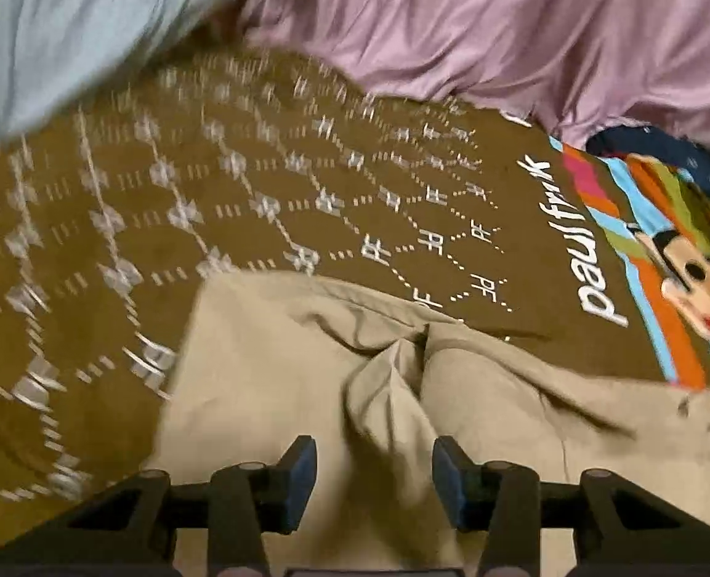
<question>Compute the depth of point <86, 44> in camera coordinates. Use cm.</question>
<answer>41.7</answer>
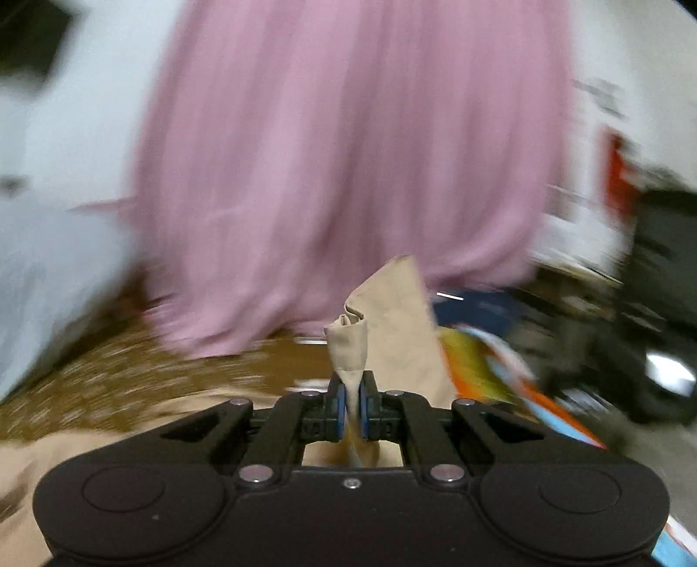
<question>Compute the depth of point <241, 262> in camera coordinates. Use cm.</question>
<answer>84.3</answer>
